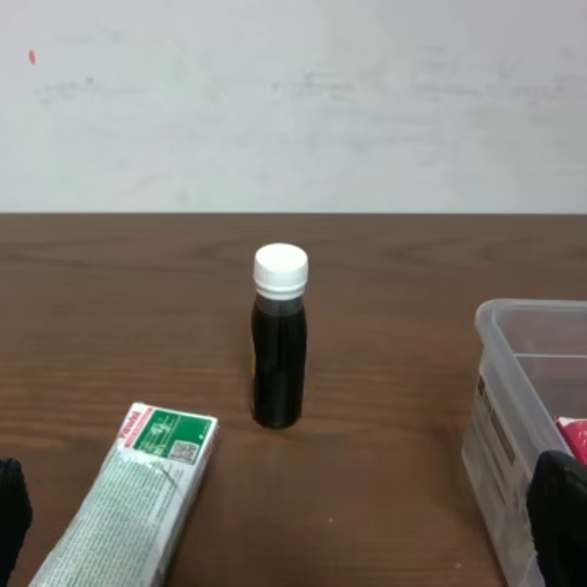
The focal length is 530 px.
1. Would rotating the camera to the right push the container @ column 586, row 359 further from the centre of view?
no
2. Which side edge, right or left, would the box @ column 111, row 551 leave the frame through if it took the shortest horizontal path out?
left
